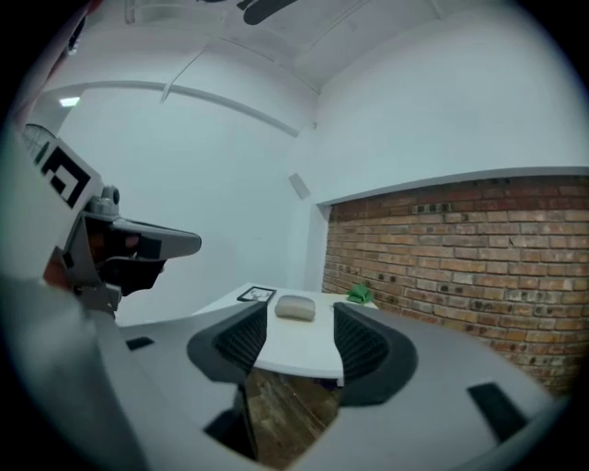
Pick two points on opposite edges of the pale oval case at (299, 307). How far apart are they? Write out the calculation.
True span ≈ 15.4 cm
Edge pixels: (276, 304), (315, 310)
Apparent span = √((315 - 276)² + (310 - 304)²) = 39 px
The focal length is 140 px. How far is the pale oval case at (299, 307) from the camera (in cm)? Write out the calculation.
Distance = focal length · true span / apparent span = 140 · 15.4 / 39 = 55.3 cm
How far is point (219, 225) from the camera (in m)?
0.877
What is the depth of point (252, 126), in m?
0.998
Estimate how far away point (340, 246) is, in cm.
108.5
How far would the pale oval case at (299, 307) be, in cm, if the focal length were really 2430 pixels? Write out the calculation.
Distance = focal length · true span / apparent span = 2430 · 15.4 / 39 = 959.5 cm
